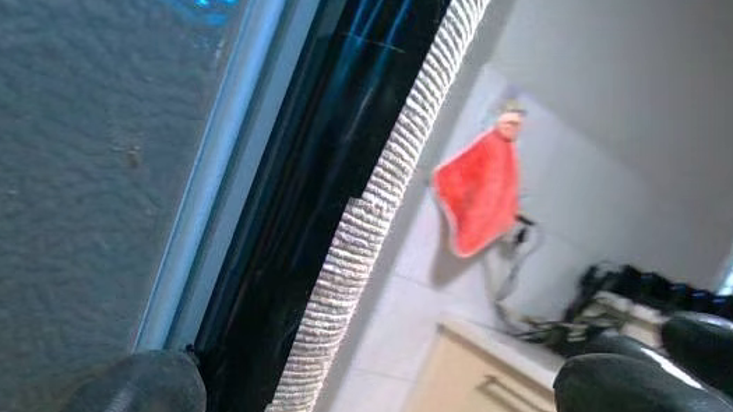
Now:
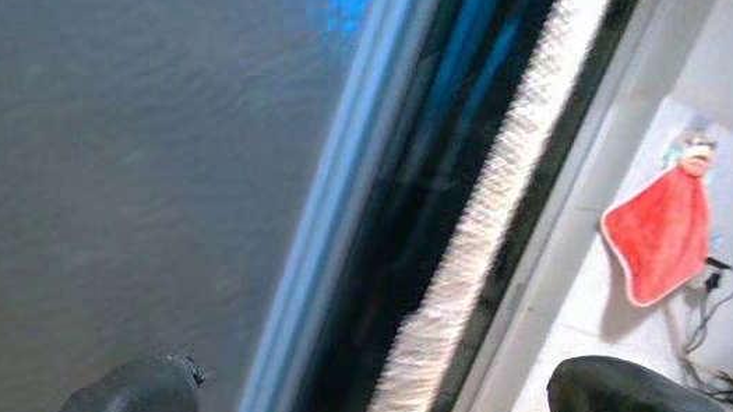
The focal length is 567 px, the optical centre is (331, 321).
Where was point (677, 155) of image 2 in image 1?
[494, 120]
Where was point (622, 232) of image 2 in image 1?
[448, 189]
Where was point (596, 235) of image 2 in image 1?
[427, 190]
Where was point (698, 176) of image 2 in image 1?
[511, 140]
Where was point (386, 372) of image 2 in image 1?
moved
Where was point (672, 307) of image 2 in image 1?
[488, 259]
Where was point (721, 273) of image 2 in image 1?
[526, 228]
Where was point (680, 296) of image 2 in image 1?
[494, 249]
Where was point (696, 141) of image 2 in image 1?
[509, 108]
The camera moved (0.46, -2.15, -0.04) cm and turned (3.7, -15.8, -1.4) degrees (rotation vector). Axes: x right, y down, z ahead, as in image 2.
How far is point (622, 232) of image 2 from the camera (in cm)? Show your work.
In image 1: (448, 189)
Lens distortion: small
With the camera's turn undone = (448, 189) rotated by (-3.7, 15.8, 1.4) degrees = (626, 221)
Disparity in y = 221 − 232 = -11 px
Pixels from centre = 221 − 321 = -100 px
Depth = (focal length × move down − pixels from centre × move ahead) ÷ disparity = (567 × (-2.15) − (-100) × (-0.04)) ÷ (-11) = (-1219.05 − 4) ÷ (-11) = -1223.05 ÷ (-11) = 111.2 cm
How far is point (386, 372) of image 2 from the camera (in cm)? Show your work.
In image 1: it moved, so can't triangulate
Depth ≈ 11.6 cm
